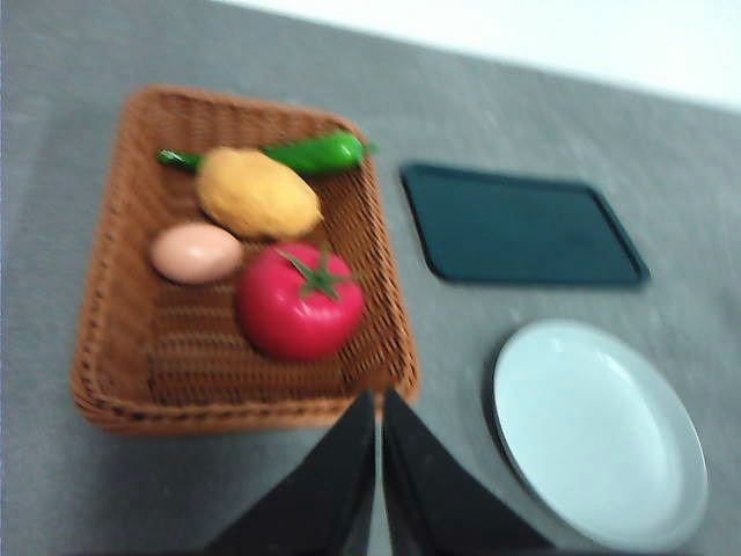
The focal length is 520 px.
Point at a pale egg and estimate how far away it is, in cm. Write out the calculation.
Position in the image: (193, 254)
Edge pixels: (192, 221), (201, 283)
Size in the image = sqrt((201 - 192)^2 + (283 - 221)^2) = 63 px
Physical size: about 4.3 cm
Distance from the camera = focal length * physical size / size in the image = 520 * 4.3 / 63 = 35.5 cm
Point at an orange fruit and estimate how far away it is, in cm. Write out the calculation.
Position in the image: (257, 192)
Edge pixels: (198, 166), (313, 228)
Size in the image = sqrt((313 - 198)^2 + (228 - 166)^2) = 131 px
Physical size: about 9.6 cm
Distance from the camera = focal length * physical size / size in the image = 520 * 9.6 / 131 = 38.1 cm
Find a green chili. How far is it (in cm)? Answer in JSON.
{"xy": [315, 152], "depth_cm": 43.9}
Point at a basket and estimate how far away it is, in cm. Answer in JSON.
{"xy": [129, 382], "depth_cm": 31.3}
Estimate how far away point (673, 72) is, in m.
0.911
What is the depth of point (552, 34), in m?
0.807
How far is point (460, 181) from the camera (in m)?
0.585
